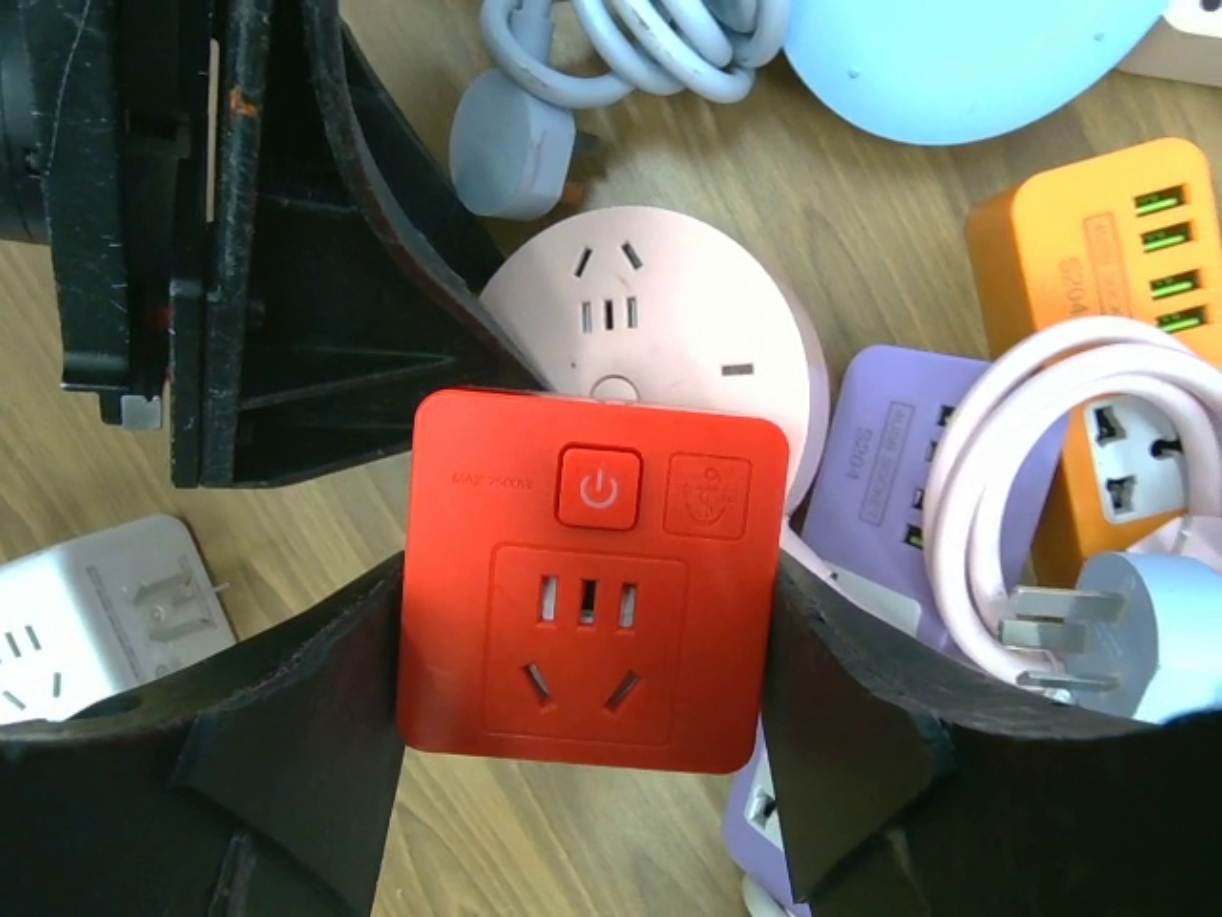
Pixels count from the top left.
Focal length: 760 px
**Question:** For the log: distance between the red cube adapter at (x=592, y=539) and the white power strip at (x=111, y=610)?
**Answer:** 6.6 inches.

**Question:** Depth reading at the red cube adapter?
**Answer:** 4.6 inches.

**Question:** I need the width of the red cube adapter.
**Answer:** 2.2 inches.

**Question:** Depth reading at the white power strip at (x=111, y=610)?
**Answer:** 8.2 inches.

